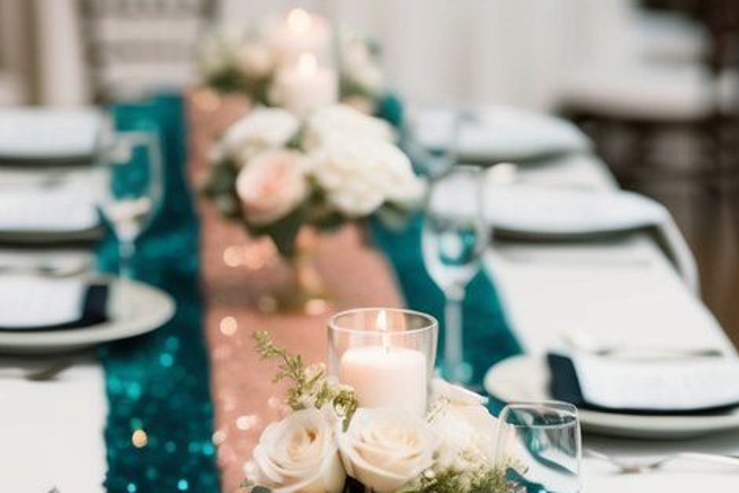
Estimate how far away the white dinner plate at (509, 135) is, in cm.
360.5
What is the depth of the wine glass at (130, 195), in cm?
281.8
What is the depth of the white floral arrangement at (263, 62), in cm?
323.8
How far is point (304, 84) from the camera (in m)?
3.045
